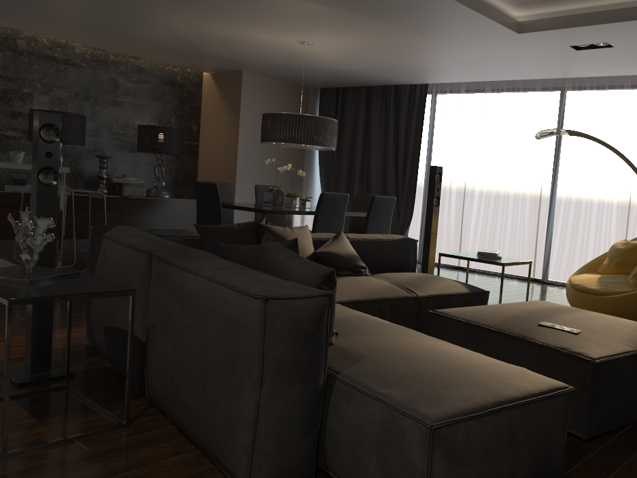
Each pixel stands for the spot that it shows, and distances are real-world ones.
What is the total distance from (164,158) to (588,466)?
759cm

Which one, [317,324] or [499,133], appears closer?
[317,324]

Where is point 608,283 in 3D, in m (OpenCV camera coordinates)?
(2.37, 0.36, 4.67)

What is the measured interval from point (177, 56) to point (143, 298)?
18.8 feet

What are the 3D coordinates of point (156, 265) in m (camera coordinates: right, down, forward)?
(-0.69, 0.11, 2.69)

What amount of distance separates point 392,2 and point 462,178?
3.90 metres

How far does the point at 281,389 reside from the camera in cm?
194

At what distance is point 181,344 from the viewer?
7.58 ft

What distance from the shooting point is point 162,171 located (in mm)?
8459

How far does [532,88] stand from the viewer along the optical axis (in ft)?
24.2

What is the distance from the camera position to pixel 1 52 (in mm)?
7339

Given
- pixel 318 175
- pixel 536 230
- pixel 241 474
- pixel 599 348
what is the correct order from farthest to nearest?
pixel 318 175 > pixel 536 230 > pixel 599 348 > pixel 241 474

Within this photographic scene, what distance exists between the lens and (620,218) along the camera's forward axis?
6.75 m

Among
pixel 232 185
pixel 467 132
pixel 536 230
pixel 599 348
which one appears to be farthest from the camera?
pixel 232 185

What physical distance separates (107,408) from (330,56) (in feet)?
16.9

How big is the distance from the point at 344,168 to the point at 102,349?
6.24 m

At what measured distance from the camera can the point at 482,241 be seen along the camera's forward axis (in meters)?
7.93

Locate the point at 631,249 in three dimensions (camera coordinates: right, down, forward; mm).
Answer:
(2733, 90, 4951)

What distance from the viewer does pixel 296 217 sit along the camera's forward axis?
646 cm

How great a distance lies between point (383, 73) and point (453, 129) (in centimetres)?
139

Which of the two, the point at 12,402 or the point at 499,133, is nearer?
the point at 12,402

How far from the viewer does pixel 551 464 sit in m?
1.99

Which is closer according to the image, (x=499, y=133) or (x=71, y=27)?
(x=71, y=27)
